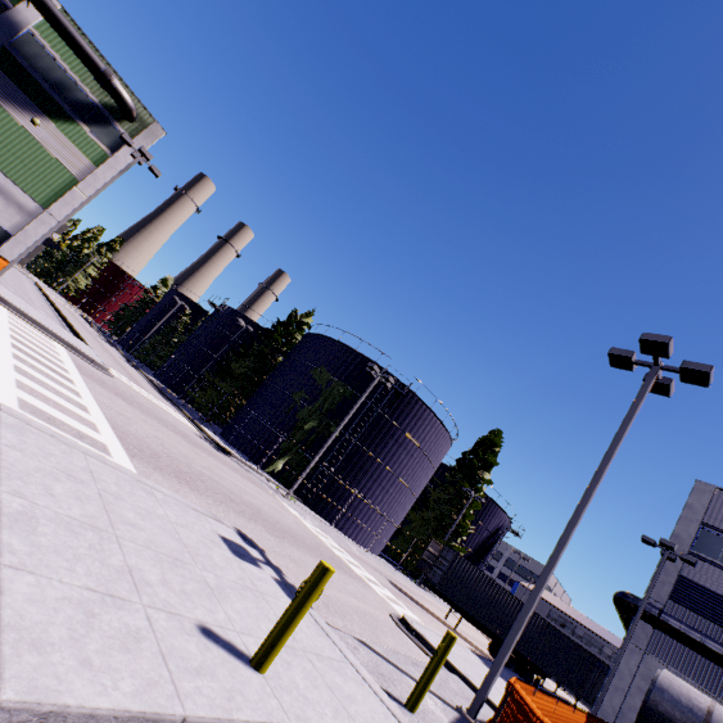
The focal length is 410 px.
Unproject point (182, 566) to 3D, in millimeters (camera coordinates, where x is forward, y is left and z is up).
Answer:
(5199, 2263, -2630)

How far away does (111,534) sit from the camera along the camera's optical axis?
468 cm

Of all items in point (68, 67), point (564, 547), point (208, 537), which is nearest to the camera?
point (208, 537)

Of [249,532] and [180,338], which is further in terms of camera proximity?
[180,338]

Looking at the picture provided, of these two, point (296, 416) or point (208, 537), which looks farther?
point (296, 416)

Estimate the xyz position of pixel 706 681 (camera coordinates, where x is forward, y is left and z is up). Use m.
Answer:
(18.05, -16.28, -15.09)

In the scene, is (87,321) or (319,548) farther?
(87,321)

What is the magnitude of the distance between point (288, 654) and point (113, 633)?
98.8 inches

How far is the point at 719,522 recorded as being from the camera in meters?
21.6

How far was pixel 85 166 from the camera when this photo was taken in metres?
29.5

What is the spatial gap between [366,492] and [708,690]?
21.7 meters

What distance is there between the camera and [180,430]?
20.6m

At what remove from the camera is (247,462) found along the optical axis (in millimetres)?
26710

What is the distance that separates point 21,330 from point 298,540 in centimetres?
1243

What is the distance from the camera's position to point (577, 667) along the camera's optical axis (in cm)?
2349

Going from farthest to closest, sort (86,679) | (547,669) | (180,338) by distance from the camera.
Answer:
(180,338)
(547,669)
(86,679)

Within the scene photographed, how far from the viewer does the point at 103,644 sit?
118 inches

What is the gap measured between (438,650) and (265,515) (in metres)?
9.62

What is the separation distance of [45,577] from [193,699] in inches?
59.3

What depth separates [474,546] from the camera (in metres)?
45.4

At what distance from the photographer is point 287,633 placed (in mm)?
4192

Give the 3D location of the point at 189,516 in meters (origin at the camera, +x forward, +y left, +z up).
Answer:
(7.36, 3.07, -2.81)

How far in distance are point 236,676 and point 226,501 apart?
9.27 m
